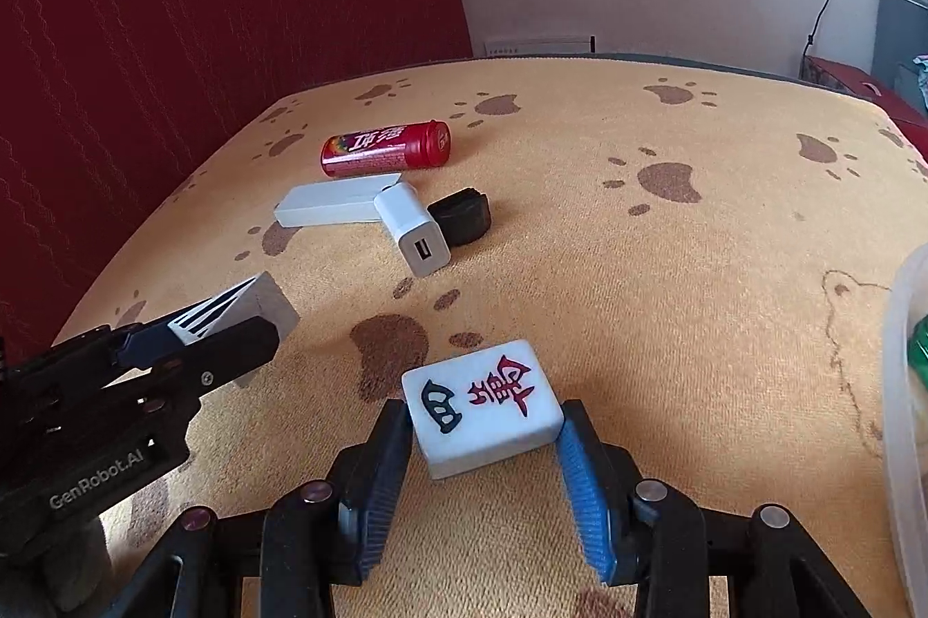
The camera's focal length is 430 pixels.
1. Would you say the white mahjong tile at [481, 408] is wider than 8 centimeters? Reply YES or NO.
NO.
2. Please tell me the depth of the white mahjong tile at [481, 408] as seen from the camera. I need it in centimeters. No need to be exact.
11
